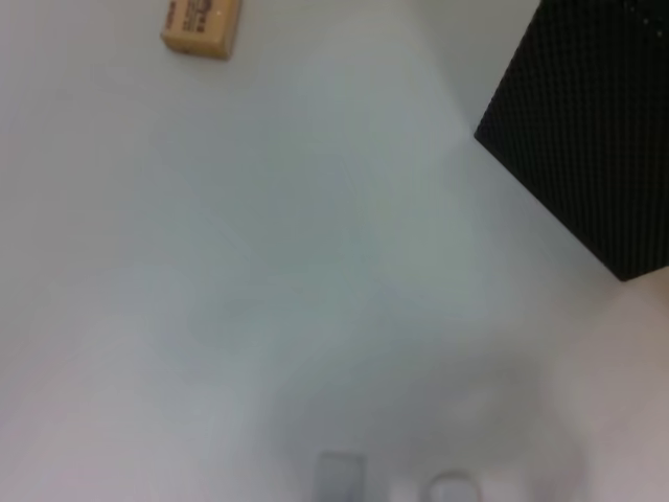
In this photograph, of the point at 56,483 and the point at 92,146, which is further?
the point at 92,146

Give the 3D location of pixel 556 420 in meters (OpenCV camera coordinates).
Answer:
(0.068, 0.053, 0.202)

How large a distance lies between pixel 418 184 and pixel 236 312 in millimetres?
76

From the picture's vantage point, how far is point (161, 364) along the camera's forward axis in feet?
0.678

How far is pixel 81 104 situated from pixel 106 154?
2.1 centimetres

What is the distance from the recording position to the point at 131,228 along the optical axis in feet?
0.710

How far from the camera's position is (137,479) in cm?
19.9

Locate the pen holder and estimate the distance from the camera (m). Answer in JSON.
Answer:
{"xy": [584, 135], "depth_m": 0.165}

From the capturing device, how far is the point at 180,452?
20.1 centimetres

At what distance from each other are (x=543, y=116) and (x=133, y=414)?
15.4cm

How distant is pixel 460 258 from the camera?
0.700ft

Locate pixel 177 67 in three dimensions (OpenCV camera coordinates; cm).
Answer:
(-5.9, -6.6, 22.8)

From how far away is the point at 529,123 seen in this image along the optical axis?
7.25 inches

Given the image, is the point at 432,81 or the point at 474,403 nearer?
the point at 474,403

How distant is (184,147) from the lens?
222mm

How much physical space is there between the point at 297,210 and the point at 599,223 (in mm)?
97

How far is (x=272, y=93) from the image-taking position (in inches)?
8.91
